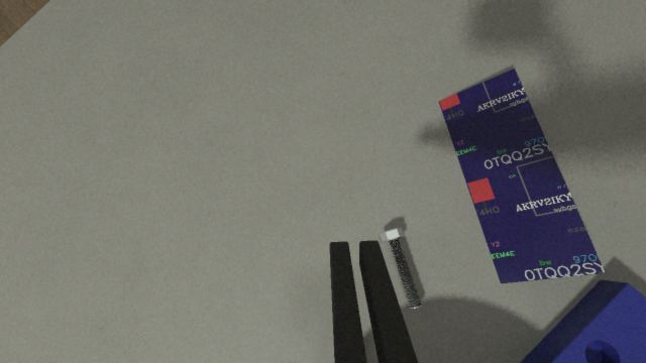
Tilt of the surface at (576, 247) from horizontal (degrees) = 24
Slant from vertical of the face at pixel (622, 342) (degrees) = 90
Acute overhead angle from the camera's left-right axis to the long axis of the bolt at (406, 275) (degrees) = 75
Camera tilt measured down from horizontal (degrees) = 73
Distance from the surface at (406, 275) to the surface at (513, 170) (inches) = 4.5
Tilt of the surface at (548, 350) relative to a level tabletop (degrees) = 90
